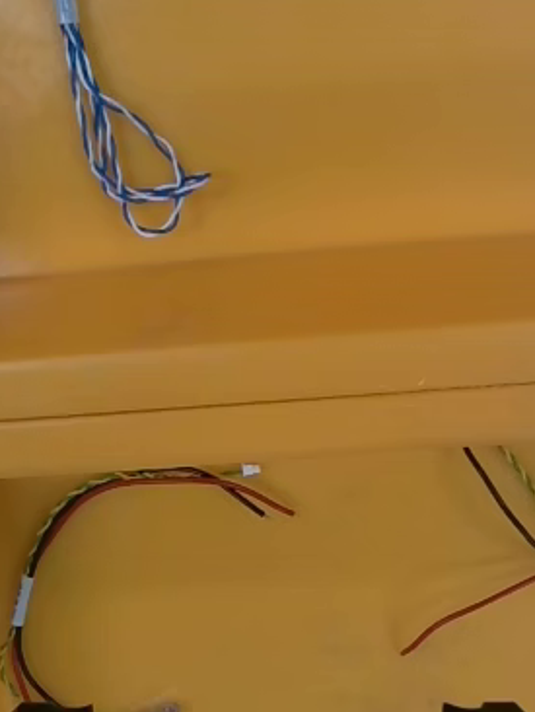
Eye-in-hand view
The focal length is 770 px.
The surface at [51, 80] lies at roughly 21.6 centimeters from the camera.
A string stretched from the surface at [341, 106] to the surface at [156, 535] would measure 15.7 centimeters.
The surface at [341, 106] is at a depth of 21.4 centimeters.
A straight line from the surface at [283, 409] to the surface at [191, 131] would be 8.9 centimeters long.
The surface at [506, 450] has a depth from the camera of 25.2 centimeters.
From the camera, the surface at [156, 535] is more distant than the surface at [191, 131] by 5.3 centimeters.
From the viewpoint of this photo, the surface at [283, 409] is 18.1 centimeters away.
